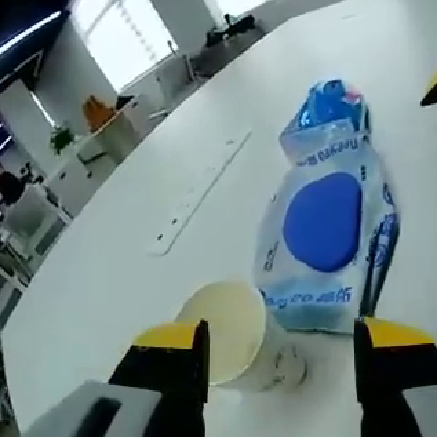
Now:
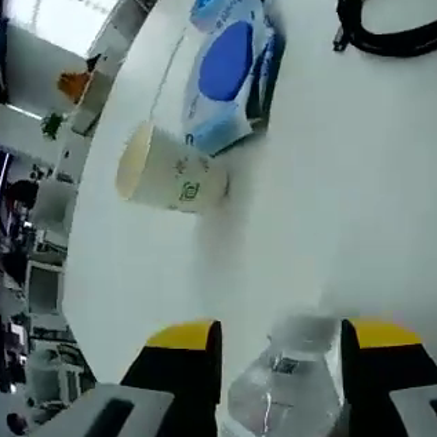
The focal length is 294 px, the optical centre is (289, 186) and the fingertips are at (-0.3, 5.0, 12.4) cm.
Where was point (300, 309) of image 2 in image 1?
out of view
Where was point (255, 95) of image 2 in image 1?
[368, 289]
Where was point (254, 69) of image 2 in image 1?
[369, 253]
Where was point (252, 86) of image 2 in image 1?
[367, 276]
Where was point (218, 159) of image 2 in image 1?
[294, 336]
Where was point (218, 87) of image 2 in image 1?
[312, 250]
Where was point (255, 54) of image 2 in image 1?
[366, 228]
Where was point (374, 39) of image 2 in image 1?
out of view
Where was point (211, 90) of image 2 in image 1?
[301, 248]
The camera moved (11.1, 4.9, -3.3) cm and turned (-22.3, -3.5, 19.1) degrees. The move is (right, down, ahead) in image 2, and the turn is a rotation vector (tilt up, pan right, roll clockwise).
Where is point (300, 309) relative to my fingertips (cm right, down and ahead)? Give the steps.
Match in image 1: out of view, so can't triangulate
Depth by eye ≈ 17.8 cm
Right of the camera ≈ 0.8 cm
Down from the camera ≈ 8.0 cm
Offset = (right, down, depth) − fingertips = (0.8, 8.0, 17.8) − (-0.3, 5.0, 12.4) = (1.1, 3.0, 5.4) cm
Is that point where the fingertips would close? no
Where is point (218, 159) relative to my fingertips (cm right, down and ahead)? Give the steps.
Match in image 1: (294, 336)
Lens distortion: large, but it mostly cancels out here
Without the rotation = (294, 336) rotated by (22.3, 3.5, -19.1) degrees = (337, 201)
Parallax in x = 337 − 218 = 119 px
Pixels from centre = 337 − 289 = 48 px
Depth = (focal length × move right − pixels from centre × move ahead) / parallax = (294 × 11.1 − 48 × (-3.3)) / 119 = (3263.4 − (-158.4)) / 119 = 3421.8 / 119 = 28.8 cm
Right of the camera ≈ -7.1 cm
Down from the camera ≈ -2.7 cm
Offset = (right, down, depth) − fingertips = (-7.1, -2.7, 28.8) − (-0.3, 5.0, 12.4) = (-6.8, -7.7, 16.4) cm
Is that point where the fingertips would close? no
